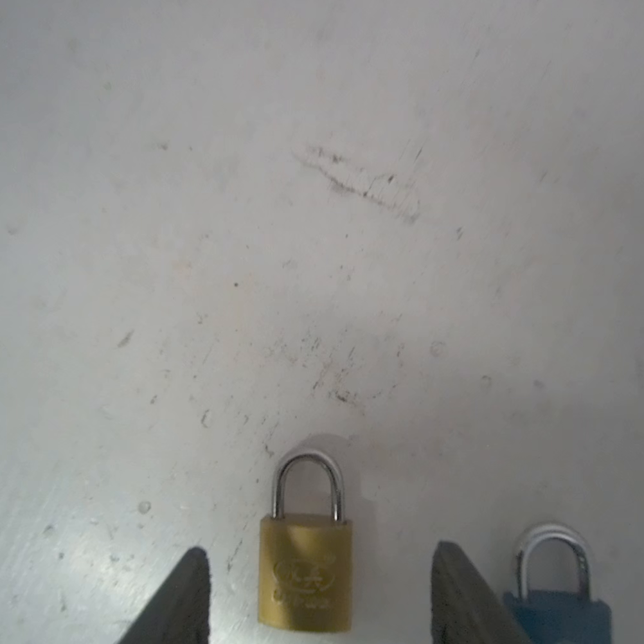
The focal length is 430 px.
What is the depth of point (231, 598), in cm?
12.2
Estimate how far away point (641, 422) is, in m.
0.117
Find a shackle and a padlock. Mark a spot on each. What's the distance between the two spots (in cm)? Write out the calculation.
Shackle: at (309, 454), depth ≈ 12.1 cm
Padlock: at (304, 542), depth ≈ 11.1 cm
Offset across the image ≈ 1.9 cm
Depth offset = 12.1 - 11.1 = 1.0 cm
Straight-line distance = sqrt(offset across the image^2 + depth offset^2) = sqrt(1.9^2 + 1.0^2) = 2.1 cm
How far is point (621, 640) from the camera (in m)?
0.111
